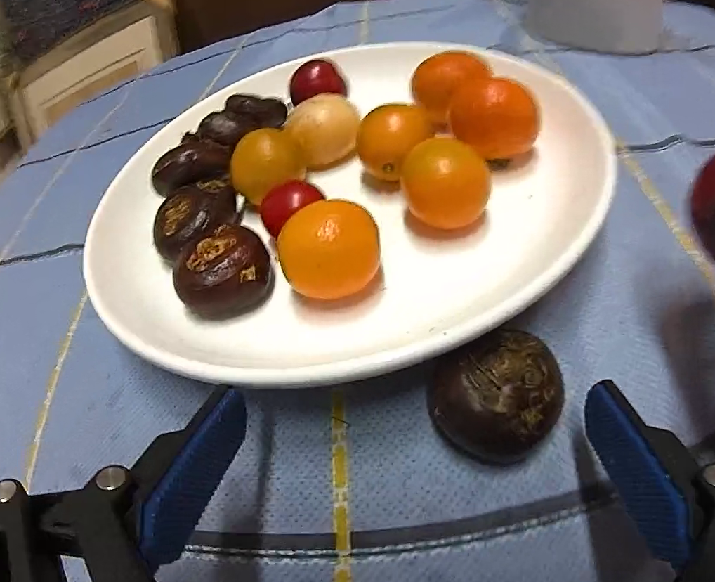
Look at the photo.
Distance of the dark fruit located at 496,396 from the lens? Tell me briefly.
About 11.2cm.
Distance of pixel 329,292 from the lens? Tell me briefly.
About 14.9cm.
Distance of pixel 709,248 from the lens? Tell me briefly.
About 9.2cm.
